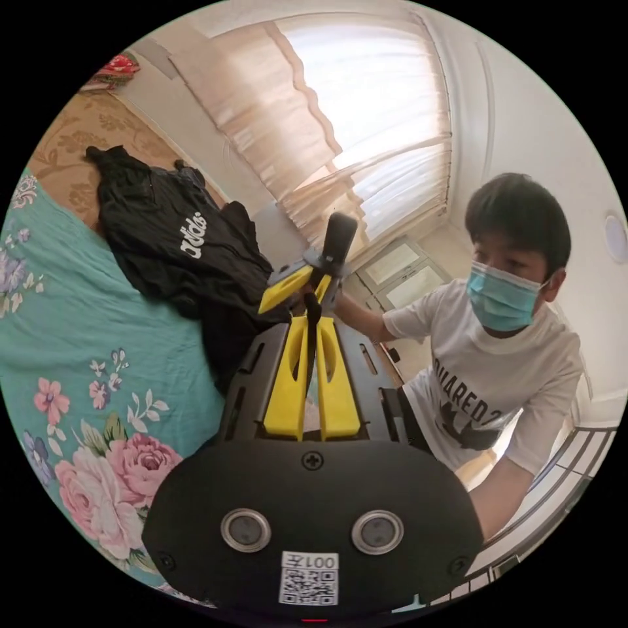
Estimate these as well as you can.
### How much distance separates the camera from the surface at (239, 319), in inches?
12.7 in.

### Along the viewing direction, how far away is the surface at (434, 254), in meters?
2.378 m.

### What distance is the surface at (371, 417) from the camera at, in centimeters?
6.4 cm.

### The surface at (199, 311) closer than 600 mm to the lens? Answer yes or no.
Yes.

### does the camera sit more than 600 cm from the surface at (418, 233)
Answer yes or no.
No.

